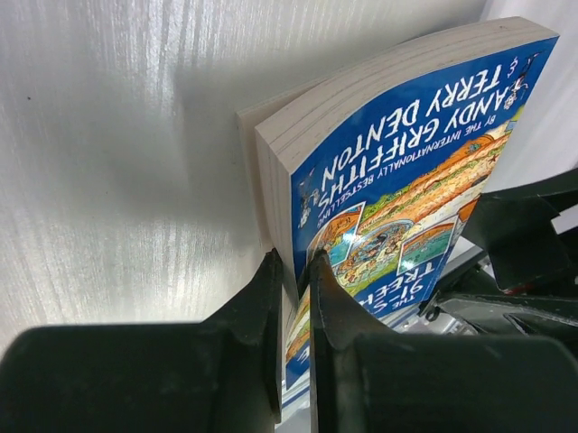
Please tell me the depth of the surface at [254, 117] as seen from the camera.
0.11 m.
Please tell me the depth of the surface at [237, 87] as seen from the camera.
0.10 m.
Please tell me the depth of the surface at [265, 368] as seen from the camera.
0.07 m.
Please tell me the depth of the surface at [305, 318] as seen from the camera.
0.17 m.
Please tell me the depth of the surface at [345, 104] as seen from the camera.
0.11 m.
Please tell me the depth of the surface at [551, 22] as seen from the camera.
0.19 m.
